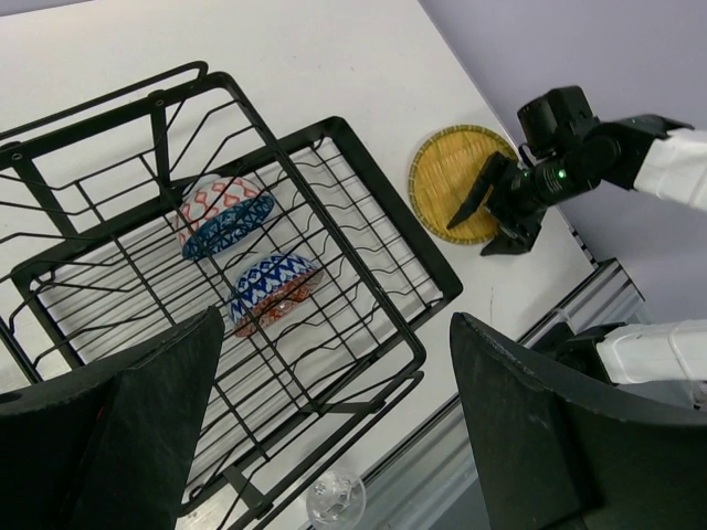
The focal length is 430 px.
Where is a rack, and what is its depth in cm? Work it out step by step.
Location: (96, 176)
Opposite edges: (103, 357), (351, 129)
Size in pixels = √((351 − 103)² + (357 − 129)²) = 337 px
Real size ≈ 40.0 cm
Distance from the camera = focal length × real size / size in pixels = 430 × 40.0 / 337 = 51.0 cm
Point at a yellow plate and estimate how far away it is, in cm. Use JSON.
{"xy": [447, 165], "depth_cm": 67.0}
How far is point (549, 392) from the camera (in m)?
0.077
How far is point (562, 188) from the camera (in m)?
0.495
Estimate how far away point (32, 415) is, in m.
0.063
